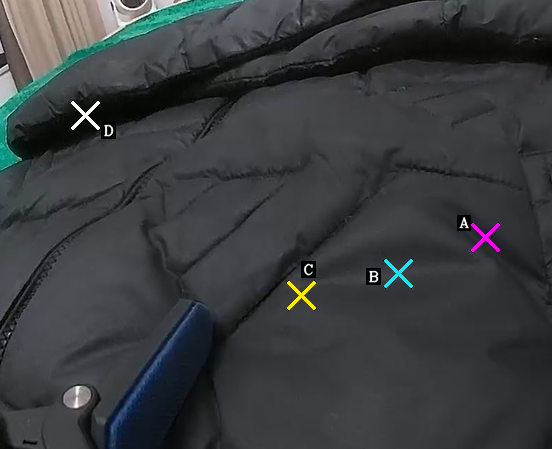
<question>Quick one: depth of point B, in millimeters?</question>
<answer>about 112 millimeters</answer>
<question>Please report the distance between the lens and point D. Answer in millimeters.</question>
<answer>about 309 millimeters</answer>
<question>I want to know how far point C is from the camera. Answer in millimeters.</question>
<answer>about 118 millimeters</answer>
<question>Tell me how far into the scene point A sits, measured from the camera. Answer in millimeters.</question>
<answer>about 112 millimeters</answer>
